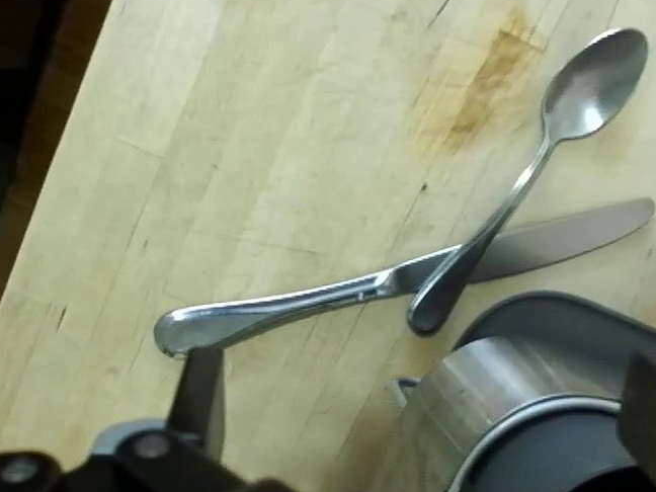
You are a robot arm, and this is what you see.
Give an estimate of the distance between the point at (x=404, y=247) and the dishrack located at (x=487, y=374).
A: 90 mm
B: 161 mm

A

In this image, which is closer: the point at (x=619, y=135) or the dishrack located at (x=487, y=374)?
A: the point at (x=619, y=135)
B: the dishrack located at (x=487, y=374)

B

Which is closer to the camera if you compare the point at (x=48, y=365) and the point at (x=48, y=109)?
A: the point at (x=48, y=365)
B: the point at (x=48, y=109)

A

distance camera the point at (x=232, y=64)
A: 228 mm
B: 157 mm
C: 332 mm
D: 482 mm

C

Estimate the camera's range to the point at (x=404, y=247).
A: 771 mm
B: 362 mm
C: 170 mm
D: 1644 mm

B

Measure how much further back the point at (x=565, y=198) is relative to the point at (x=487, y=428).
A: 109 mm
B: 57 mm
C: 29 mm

A

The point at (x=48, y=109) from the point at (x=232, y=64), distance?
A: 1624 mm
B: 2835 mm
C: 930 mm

C

